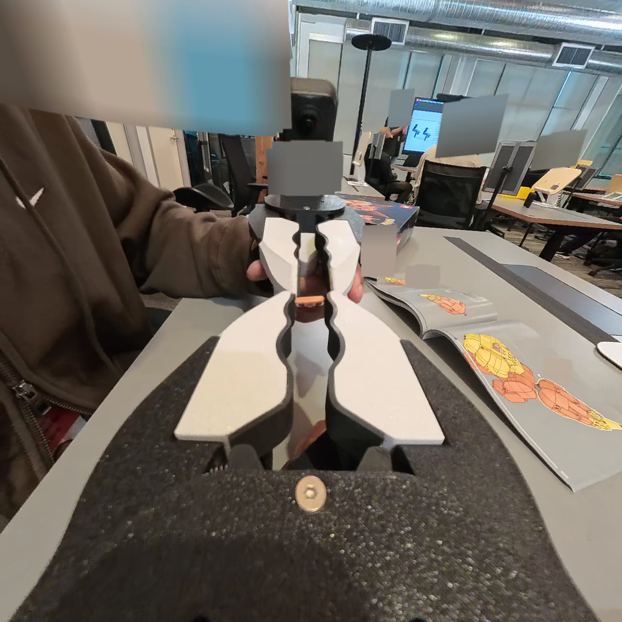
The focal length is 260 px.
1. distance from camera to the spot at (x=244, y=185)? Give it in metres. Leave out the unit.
2.1
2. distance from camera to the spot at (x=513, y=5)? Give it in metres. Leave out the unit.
3.6
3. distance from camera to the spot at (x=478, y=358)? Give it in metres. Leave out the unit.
0.3
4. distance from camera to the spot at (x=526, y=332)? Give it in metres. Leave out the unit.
0.3
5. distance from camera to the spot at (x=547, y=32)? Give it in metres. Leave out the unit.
3.9
